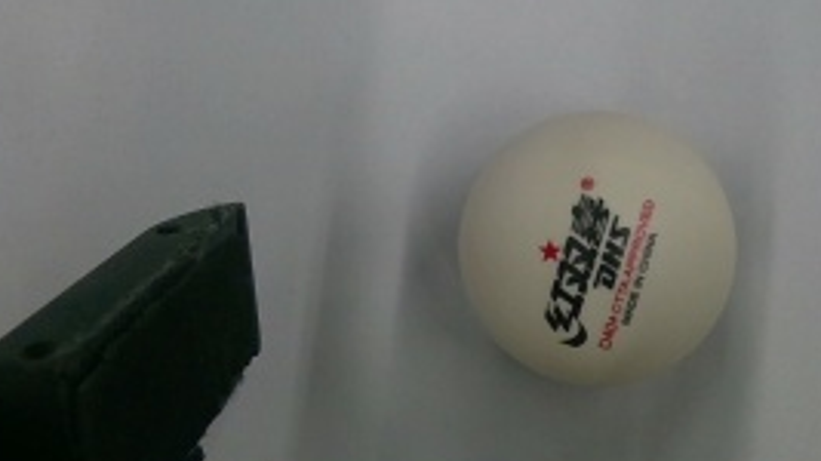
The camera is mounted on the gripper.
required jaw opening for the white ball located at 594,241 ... 4.0 cm.
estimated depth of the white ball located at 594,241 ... 8.5 cm.
